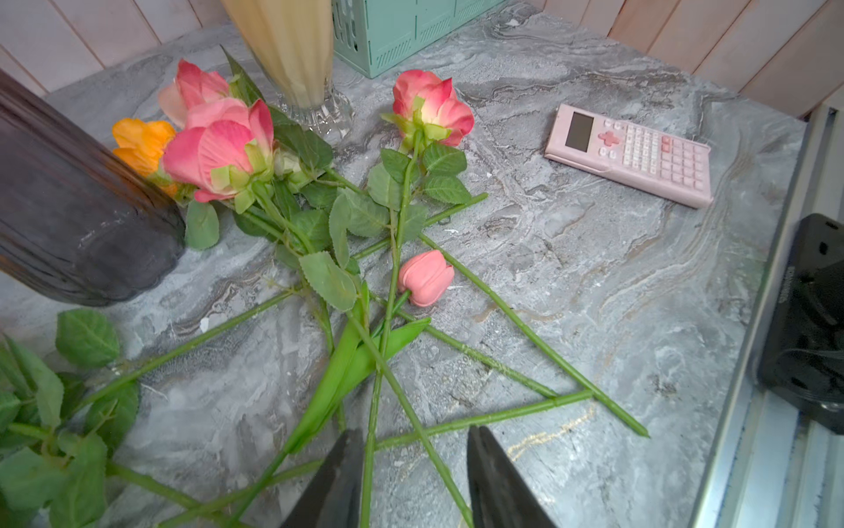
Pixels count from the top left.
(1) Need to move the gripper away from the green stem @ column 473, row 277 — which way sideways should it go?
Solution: left
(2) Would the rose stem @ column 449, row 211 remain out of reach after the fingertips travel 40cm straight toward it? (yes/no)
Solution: no
